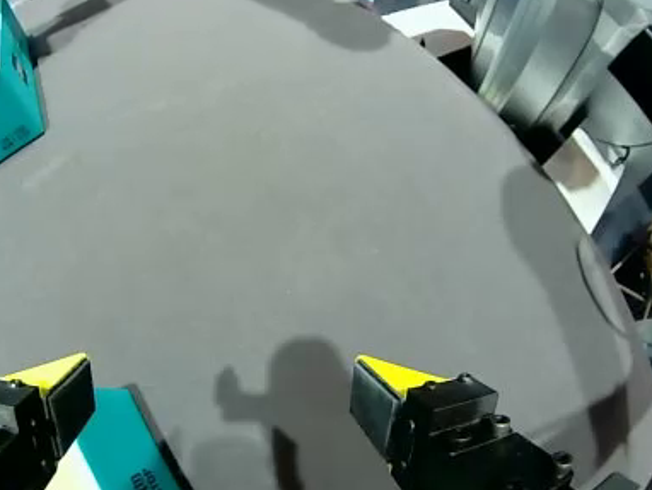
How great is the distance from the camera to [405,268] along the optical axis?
0.391 meters

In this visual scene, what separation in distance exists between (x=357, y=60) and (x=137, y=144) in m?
0.351

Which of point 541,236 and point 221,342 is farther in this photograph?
point 541,236

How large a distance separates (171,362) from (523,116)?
36.23 inches

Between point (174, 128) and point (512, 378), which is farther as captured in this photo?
point (174, 128)

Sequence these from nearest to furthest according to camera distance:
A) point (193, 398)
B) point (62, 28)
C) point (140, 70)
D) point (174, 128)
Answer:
1. point (193, 398)
2. point (174, 128)
3. point (140, 70)
4. point (62, 28)

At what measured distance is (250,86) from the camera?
0.464m

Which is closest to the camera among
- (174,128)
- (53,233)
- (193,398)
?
(193,398)

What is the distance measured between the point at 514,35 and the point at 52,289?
94.4 cm

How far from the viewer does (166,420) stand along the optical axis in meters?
0.298

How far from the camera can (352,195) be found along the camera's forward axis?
416mm

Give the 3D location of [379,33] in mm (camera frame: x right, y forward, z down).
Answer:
(113, 548, -360)

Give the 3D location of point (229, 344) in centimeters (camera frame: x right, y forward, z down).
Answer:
(-9.2, 33.7, 9.8)

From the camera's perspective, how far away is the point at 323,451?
0.310m

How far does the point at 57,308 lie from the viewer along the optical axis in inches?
12.48

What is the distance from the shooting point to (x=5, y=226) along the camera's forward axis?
1.109ft

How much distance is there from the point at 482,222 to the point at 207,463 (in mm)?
408

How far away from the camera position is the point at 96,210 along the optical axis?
366 millimetres

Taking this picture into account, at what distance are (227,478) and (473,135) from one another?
0.522m

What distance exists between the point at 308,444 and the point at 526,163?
473 millimetres

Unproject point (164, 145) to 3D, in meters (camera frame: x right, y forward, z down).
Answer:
(-0.200, 0.412, -0.127)

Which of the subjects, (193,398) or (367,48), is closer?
(193,398)

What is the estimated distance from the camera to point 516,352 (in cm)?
37.1
